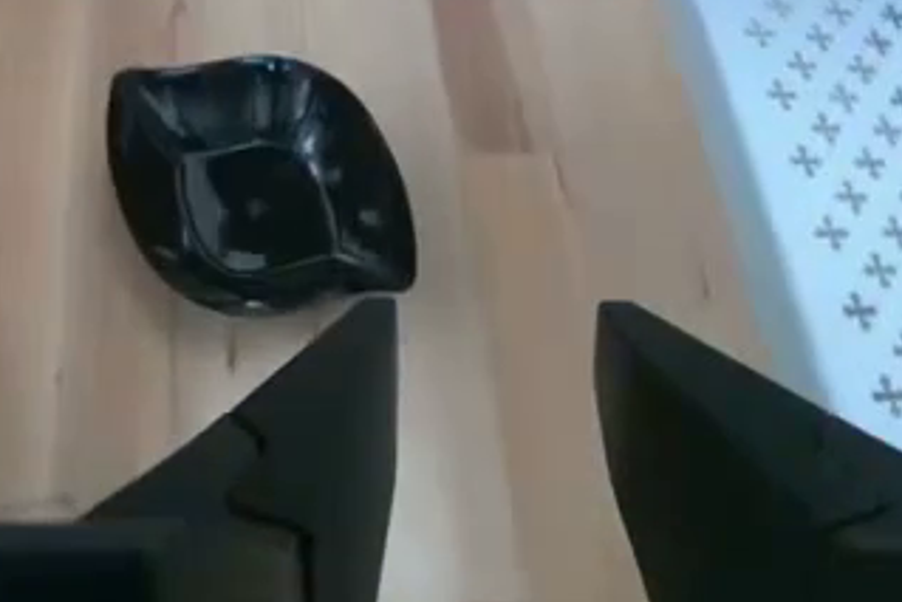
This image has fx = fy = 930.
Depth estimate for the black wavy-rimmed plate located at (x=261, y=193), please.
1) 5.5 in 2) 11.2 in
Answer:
2
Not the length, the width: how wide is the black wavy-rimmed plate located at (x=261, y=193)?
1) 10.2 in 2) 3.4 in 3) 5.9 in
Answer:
2
